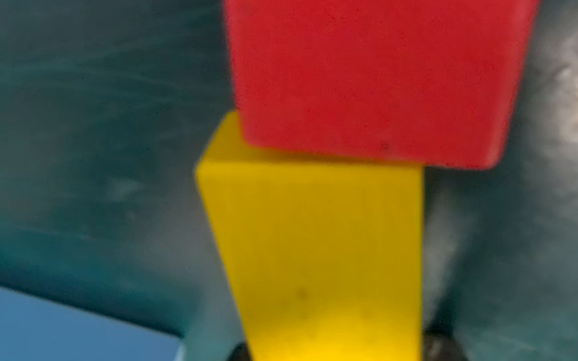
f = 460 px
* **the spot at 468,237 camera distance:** 76 mm.
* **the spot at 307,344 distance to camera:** 80 mm.
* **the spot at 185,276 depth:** 96 mm.
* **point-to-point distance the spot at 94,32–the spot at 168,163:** 22 mm.
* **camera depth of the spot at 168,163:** 80 mm.
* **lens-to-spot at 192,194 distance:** 83 mm.
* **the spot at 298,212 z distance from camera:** 62 mm.
